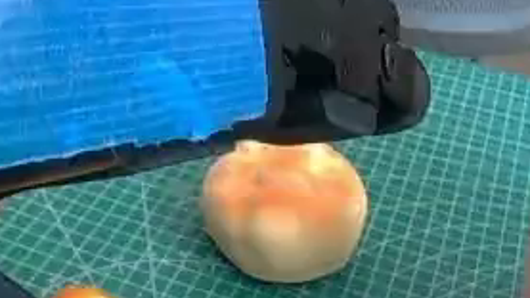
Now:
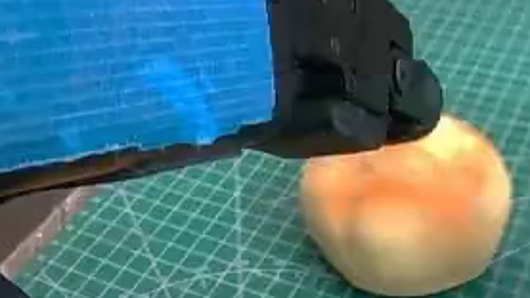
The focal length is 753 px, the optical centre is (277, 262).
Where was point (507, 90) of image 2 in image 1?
hidden
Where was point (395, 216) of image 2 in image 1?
[280, 218]
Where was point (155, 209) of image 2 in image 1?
[73, 207]
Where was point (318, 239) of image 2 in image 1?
[215, 236]
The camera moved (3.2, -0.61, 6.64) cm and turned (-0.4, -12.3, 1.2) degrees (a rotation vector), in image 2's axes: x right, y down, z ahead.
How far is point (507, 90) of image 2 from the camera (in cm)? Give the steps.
Same point in image 1: hidden, so can't triangulate
Estimated depth ≈ 37.3 cm
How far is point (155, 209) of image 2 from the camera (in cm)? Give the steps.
Same point in image 1: (73, 207)
Lens distortion: small
Without the rotation = (73, 207) rotated by (0.4, 12.3, -1.2) degrees = (238, 206)
Disparity in x = 238 - 155 = 83 px
Pixels from centre = 238 - 277 = -39 px
Depth = (focal length * move right - pixels from centre * move ahead) / disparity = (753 * 3.2 - (-39) * 6.64) / 83 = (2409.6 - (-258.96)) / 83 = 2668.56 / 83 = 32.2 cm
